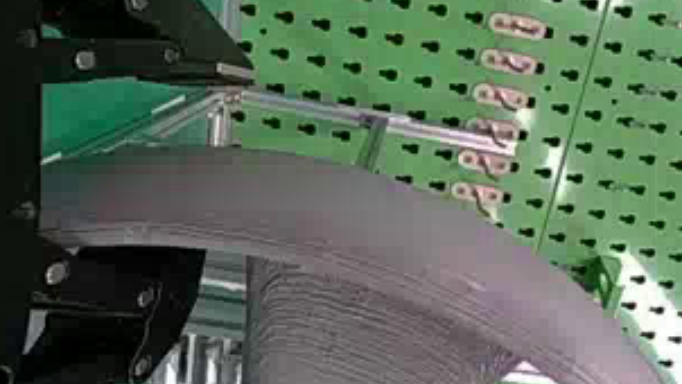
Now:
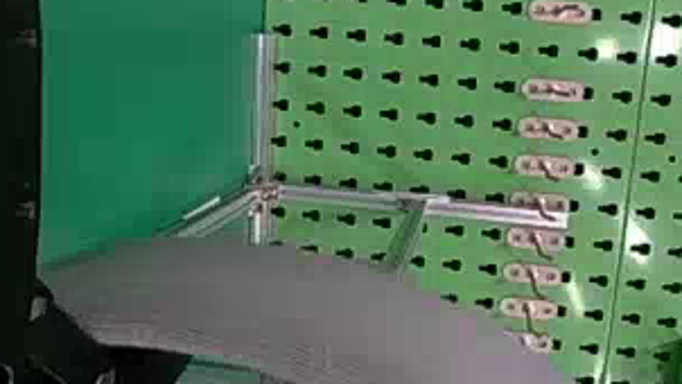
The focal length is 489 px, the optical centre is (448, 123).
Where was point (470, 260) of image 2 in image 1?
[422, 177]
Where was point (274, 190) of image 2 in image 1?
[237, 95]
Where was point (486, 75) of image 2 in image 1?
[457, 4]
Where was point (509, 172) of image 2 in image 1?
[466, 99]
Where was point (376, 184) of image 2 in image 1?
[340, 98]
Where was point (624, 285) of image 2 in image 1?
[555, 209]
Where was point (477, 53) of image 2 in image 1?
out of view
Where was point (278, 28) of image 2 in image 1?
out of view
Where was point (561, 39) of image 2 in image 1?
out of view
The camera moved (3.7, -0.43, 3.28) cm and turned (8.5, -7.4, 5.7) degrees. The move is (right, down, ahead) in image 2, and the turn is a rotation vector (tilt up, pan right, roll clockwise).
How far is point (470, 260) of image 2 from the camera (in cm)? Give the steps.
In image 1: (422, 177)
Lens distortion: small
Corrected for the turn = (422, 177) rotated by (-8.5, 7.4, -5.7) degrees = (495, 252)
Parallax in x = 495 - 470 = 25 px
Pixels from centre = 495 - 448 = 47 px
Depth = (focal length * move right - pixels from centre * move ahead) / parallax = (489 * 3.7 - 47 * 3.28) / 25 = (1809.3 - 154.16) / 25 = 1655.14 / 25 = 66.2 cm
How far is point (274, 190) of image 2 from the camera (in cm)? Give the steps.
In image 1: (237, 95)
Lens distortion: small
Corrected for the turn = (237, 95) rotated by (-8.5, 7.4, -5.7) degrees = (309, 185)
Parallax in x = 309 - 274 = 35 px
Pixels from centre = 309 - 448 = -139 px
Depth = (focal length * move right - pixels from centre * move ahead) / parallax = (489 * 3.7 - (-139) * 3.28) / 35 = (1809.3 - (-455.92)) / 35 = 2265.22 / 35 = 64.7 cm
